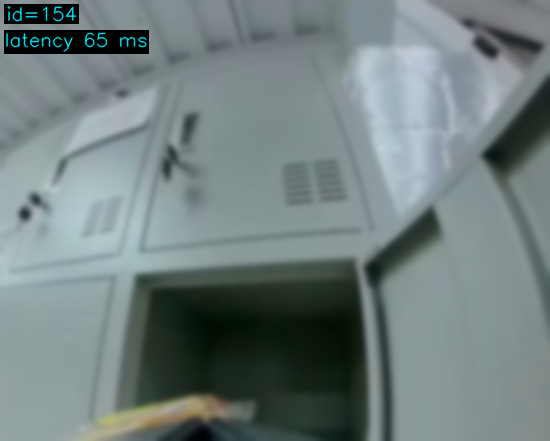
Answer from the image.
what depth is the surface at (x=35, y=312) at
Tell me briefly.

The surface at (x=35, y=312) sits about 23.7 cm away.

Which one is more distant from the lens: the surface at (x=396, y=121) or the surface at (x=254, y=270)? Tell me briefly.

I think the surface at (x=396, y=121).

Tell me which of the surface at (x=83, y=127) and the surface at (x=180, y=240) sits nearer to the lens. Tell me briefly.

Pretty sure it's the surface at (x=180, y=240).

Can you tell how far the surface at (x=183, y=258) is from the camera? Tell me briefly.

About 26.3 cm from the camera.

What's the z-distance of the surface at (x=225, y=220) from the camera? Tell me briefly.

About 28.8 cm from the camera.

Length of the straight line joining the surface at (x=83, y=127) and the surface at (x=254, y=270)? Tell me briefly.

~53.5 cm

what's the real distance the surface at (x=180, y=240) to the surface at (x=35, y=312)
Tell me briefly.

23.6 cm

